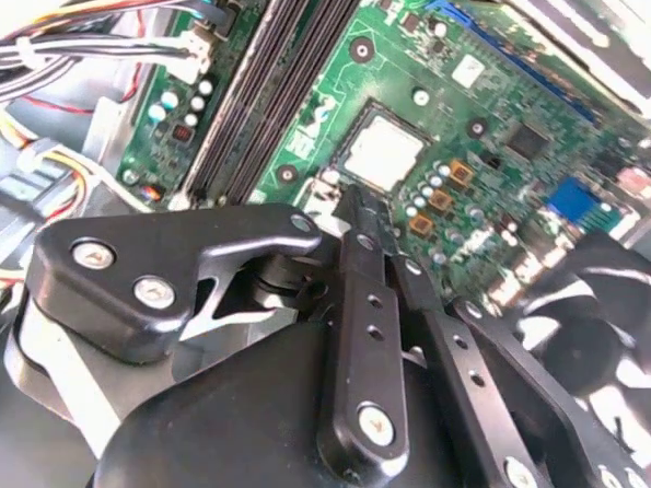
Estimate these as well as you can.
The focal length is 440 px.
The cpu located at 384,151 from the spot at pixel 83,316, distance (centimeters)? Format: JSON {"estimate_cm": 18.4}
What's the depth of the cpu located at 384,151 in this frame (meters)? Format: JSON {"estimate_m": 0.229}
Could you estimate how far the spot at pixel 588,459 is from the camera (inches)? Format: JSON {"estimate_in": 3.2}
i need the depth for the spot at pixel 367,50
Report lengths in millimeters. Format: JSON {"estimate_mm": 208}
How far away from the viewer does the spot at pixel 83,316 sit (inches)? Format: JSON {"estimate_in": 2.8}
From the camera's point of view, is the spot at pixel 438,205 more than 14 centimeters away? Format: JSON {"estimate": true}
